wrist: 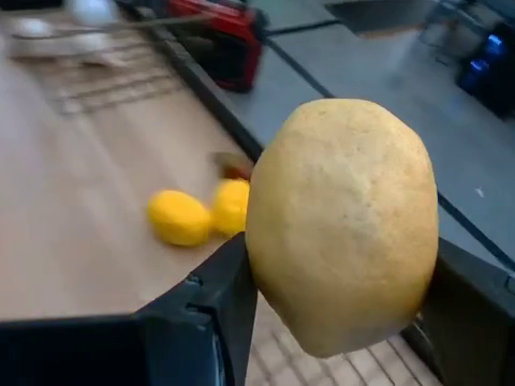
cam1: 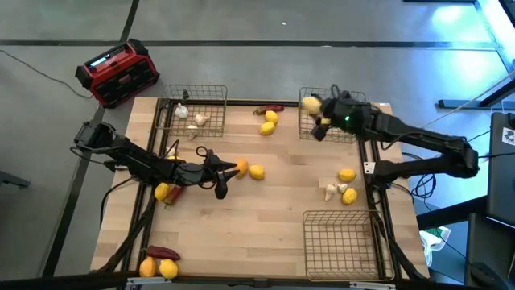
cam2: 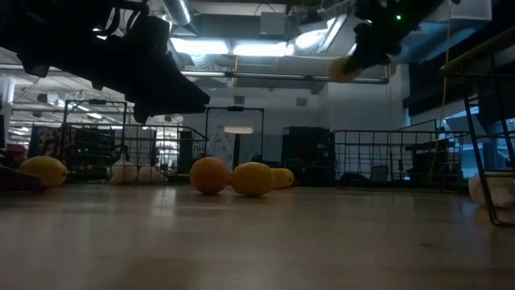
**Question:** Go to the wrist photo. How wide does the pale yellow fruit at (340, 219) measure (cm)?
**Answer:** Approximately 5 cm.

